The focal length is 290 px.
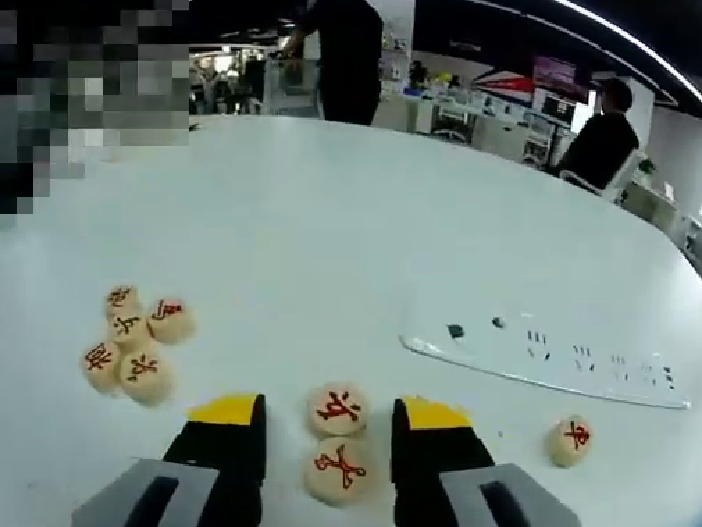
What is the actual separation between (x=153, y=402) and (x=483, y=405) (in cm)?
16.4

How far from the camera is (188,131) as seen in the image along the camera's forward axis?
0.582 metres

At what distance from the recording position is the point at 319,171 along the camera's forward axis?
1.191 ft

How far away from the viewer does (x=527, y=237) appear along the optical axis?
0.926 ft

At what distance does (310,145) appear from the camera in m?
0.470

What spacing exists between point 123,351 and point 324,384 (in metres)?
0.110

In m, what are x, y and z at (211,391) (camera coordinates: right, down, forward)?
(-0.065, 0.062, 0.120)

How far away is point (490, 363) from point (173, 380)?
6.76 inches

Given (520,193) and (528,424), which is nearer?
(528,424)

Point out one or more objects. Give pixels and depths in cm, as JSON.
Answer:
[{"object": "power strip", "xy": [545, 356], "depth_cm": 15.3}, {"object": "white table", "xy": [295, 231], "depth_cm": 24.1}]

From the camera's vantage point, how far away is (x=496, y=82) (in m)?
3.720

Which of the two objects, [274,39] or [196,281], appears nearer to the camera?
[196,281]

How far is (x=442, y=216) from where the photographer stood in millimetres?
294

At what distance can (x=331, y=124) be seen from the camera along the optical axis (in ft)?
2.143

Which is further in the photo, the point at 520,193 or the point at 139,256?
the point at 520,193

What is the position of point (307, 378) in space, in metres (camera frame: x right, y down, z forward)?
(-0.020, 0.056, 0.135)

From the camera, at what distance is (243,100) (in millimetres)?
3854

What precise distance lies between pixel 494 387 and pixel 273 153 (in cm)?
42.2
